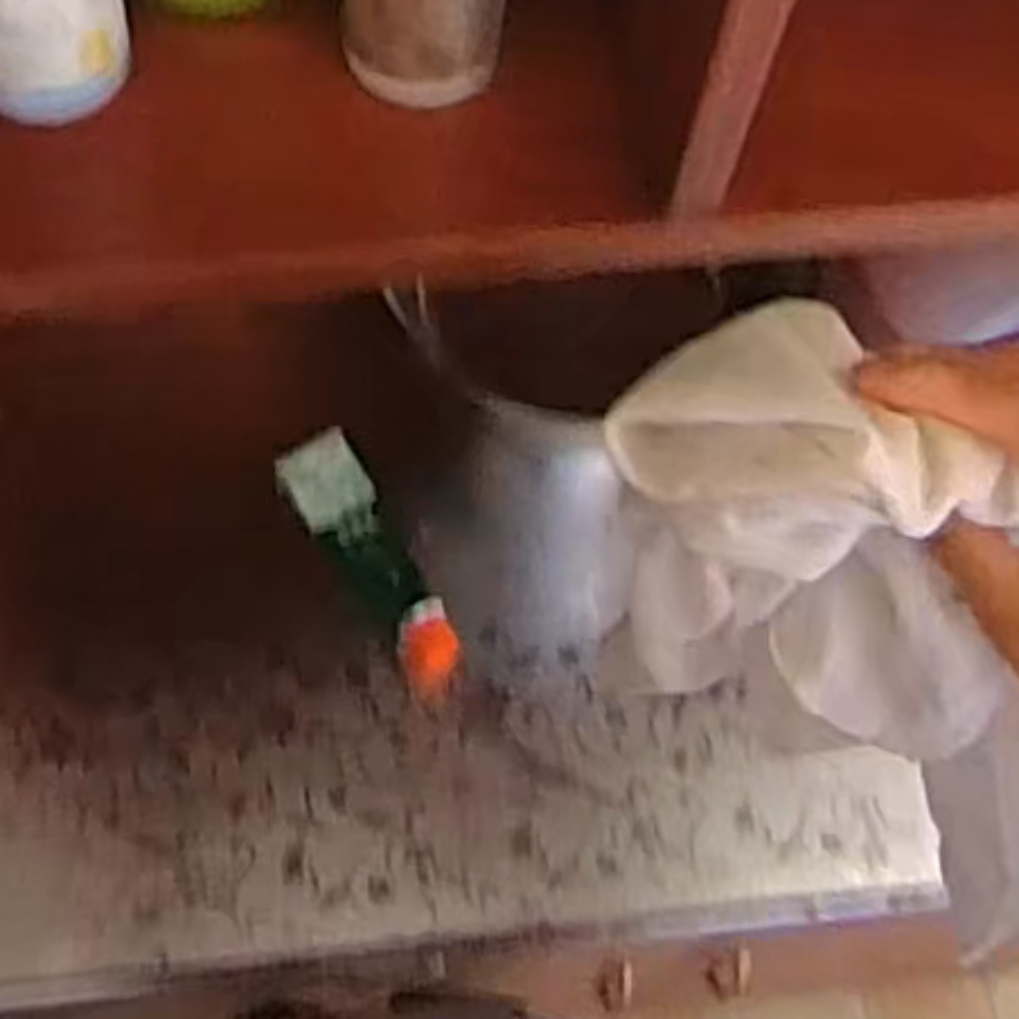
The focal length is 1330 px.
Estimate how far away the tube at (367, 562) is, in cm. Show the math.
Edges: (301, 442), (449, 687)
Physical size ~ 16.8 cm
Size in pixels = sqrt((449 - 301)**2 + (687 - 442)**2) = 286 px
Distance from the camera = focal length * physical size / size in pixels = 1330 * 16.8 / 286 = 78.1 cm
